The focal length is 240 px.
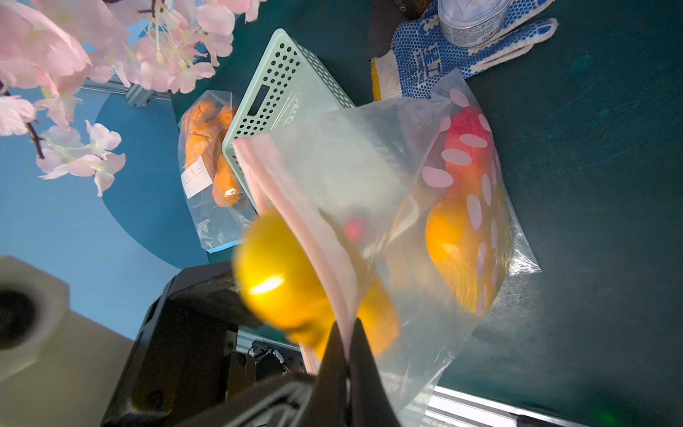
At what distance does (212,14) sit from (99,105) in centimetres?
73.7

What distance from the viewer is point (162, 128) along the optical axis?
74.8 cm

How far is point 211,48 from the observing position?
0.673 ft

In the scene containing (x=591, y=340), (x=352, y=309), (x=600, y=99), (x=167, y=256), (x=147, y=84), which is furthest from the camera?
(x=167, y=256)

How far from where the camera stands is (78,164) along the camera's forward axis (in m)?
0.21

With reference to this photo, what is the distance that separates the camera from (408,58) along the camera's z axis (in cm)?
33.1

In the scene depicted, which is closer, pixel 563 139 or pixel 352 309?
pixel 352 309

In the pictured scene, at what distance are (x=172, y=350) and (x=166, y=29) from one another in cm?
21.3

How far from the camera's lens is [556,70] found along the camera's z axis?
0.866 feet

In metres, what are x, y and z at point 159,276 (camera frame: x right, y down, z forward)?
(-0.529, 0.209, 0.696)

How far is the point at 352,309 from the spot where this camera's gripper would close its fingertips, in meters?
0.02

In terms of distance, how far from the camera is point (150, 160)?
71.3cm

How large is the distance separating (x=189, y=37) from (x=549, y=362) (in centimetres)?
51.8

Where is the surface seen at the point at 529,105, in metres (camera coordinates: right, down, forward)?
(0.222, -0.103, 0.281)

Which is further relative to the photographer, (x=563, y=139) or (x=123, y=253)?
(x=123, y=253)

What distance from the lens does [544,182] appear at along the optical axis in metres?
0.28

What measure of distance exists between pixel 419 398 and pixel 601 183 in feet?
0.96

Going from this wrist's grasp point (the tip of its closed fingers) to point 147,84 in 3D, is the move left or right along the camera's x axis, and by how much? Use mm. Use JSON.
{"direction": "left", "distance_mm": 163}

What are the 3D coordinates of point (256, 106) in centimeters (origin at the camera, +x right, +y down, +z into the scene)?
(-16.6, -17.0, 47.0)

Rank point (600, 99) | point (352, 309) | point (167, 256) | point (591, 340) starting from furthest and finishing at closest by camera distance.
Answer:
point (167, 256) > point (591, 340) > point (600, 99) > point (352, 309)

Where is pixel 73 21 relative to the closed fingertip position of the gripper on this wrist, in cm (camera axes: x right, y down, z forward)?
(-14.3, -13.9, 3.1)

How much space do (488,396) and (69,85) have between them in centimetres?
55.4

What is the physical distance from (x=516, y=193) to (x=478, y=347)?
219 millimetres

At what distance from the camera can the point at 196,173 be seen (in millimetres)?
523

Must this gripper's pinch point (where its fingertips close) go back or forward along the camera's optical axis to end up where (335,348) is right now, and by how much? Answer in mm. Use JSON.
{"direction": "back", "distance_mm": 17}

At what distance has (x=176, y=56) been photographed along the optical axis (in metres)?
0.20

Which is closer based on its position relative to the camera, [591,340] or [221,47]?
[221,47]
